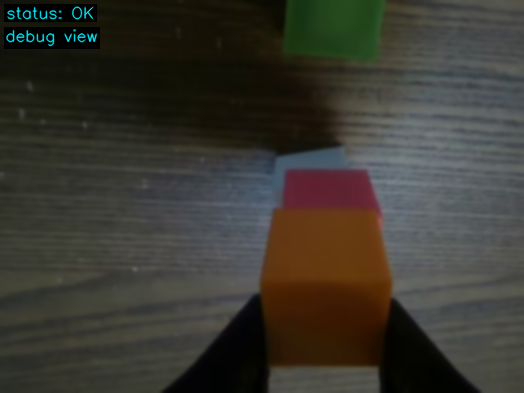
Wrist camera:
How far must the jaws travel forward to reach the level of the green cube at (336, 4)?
approx. 3.9 centimetres
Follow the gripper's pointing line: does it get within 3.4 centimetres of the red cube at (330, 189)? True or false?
true
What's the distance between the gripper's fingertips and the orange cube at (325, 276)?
approx. 2.2 centimetres
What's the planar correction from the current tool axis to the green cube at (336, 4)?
right 0.2 centimetres, up 6.9 centimetres
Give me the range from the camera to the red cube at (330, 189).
approx. 11.4 centimetres
